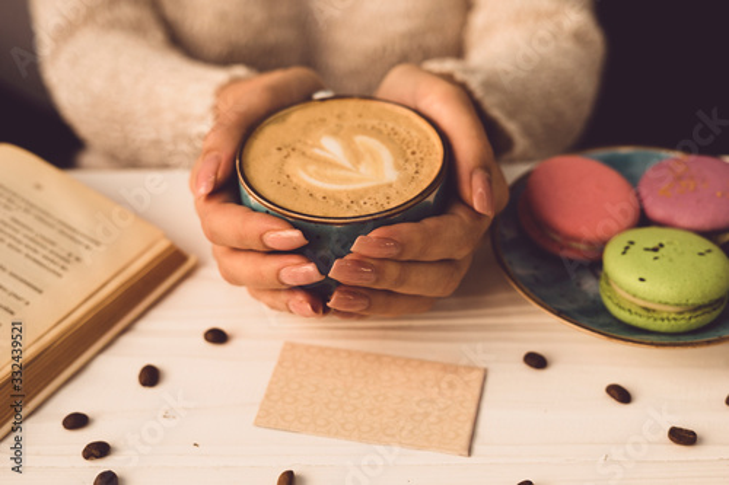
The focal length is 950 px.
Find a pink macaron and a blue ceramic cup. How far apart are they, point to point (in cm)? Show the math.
Pink macaron: at (576, 206), depth ~ 44.7 cm
Blue ceramic cup: at (338, 166), depth ~ 41.0 cm
Gap across the image ~ 11.1 cm
Depth gap = 44.7 - 41.0 = 3.7 cm
Straight-line distance = sqrt(gap across the image**2 + depth gap**2) = sqrt(11.1**2 + 3.7**2) = 11.7 cm
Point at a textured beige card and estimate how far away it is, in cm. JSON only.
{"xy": [372, 398], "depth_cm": 40.1}
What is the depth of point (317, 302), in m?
0.401
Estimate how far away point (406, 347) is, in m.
0.426
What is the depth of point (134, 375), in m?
0.416
